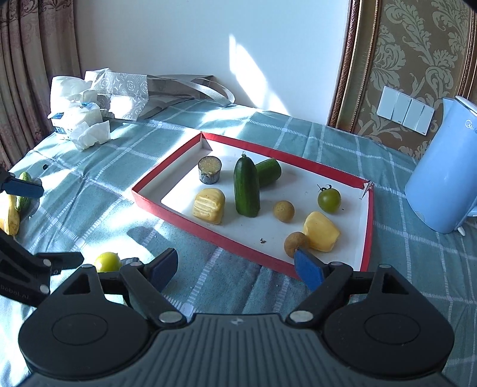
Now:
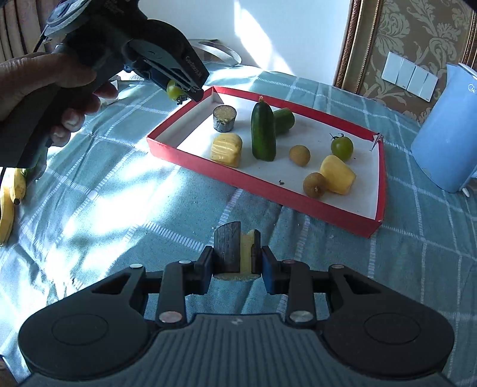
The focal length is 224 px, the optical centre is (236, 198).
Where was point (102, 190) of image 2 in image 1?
[89, 238]
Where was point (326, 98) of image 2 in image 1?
[318, 141]
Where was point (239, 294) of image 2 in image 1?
hidden
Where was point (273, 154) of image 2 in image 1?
[256, 210]
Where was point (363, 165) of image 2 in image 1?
[351, 216]
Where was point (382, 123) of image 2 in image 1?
[375, 165]
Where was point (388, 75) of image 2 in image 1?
[383, 110]
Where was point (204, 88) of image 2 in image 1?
[193, 133]
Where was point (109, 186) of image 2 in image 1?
[96, 235]
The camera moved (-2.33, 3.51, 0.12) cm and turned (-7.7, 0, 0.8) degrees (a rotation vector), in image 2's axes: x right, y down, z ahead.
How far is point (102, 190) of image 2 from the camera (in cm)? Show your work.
In image 1: (89, 238)
Lens distortion: too large to triangulate
Depth by eye ≈ 26.4 cm
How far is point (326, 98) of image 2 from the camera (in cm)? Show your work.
In image 1: (318, 141)
Lens distortion: too large to triangulate
Depth by eye ≈ 43.5 cm
